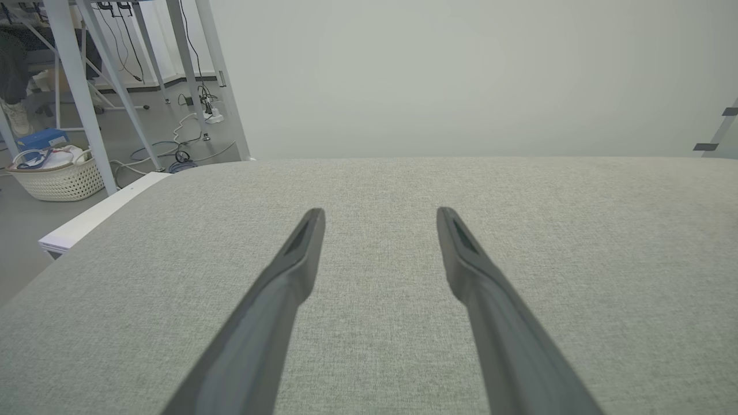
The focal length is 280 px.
[INFO] the spot at pixel <313, 336> camera distance (mm): 200
[INFO] the spot at pixel <642, 174> camera range (mm): 382
[INFO] farther one between the spot at pixel <142, 134> and the spot at pixel <124, 361>: spot at pixel <142, 134>
[INFO] point-to-point distance the spot at pixel <124, 361>–the spot at pixel <642, 174> (mm): 608
[INFO] the spot at pixel <550, 92> distance to camera (mm): 606
[INFO] measured depth of the spot at pixel <185, 316> (mm): 215
[INFO] the spot at pixel <211, 218> camera distance (mm): 318
